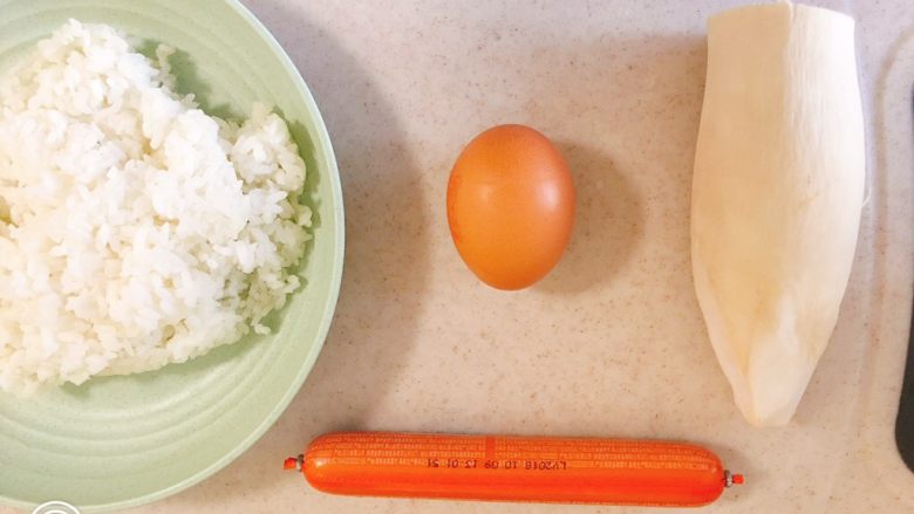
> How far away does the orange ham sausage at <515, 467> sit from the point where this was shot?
Approx. 34.6cm.
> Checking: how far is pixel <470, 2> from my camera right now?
Approx. 35.0cm.
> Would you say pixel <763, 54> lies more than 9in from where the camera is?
Yes.
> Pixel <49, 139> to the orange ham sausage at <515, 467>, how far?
Approx. 19.2cm.
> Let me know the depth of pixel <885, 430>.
Approx. 35.2cm.
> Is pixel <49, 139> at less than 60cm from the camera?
Yes.
